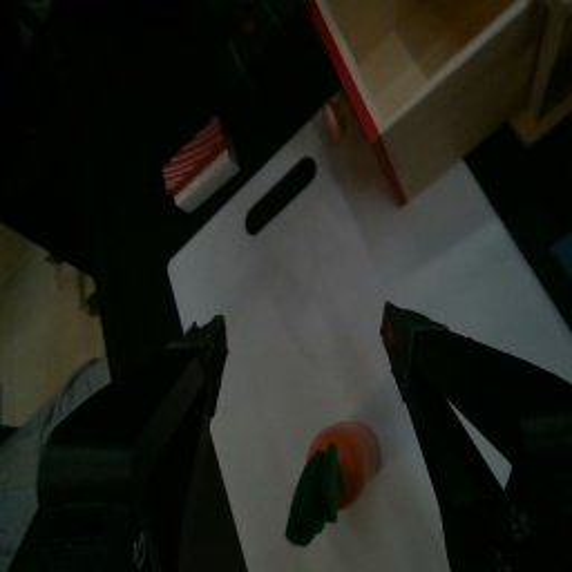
- pixel x=347, y=537 range from camera: 29 cm.
- estimated depth of pixel x=258, y=208: 40 cm.
- measured depth of pixel x=271, y=537: 31 cm.
- pixel x=452, y=492 camera depth: 10 cm.
- camera range to pixel x=94, y=515: 7 cm.
- pixel x=383, y=530 vs pixel x=56, y=541 farther: Pixel x=383, y=530.
- estimated 3D distance, pixel x=56, y=541 to pixel x=347, y=537: 27 cm.
- d(pixel x=383, y=530, pixel x=452, y=492): 21 cm.
